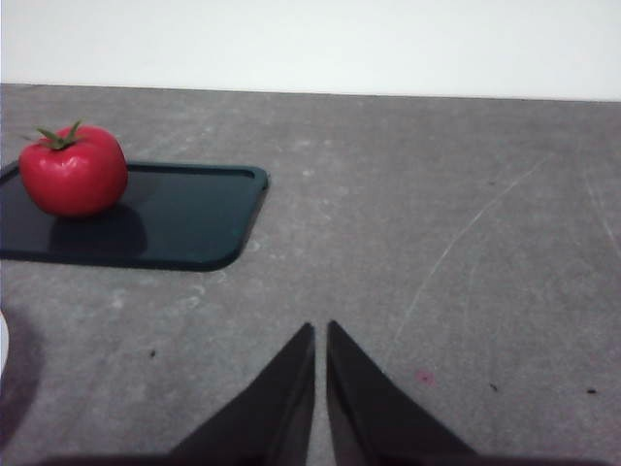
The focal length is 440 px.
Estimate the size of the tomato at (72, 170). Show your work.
Actual size ≈ 7.6 cm
Edge pixels: (65, 128), (81, 215)
Size in the image = √((81 - 65)² + (215 - 128)²) = 88 px
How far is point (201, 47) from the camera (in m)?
0.66
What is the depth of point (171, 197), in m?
0.41
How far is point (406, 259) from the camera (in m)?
0.34
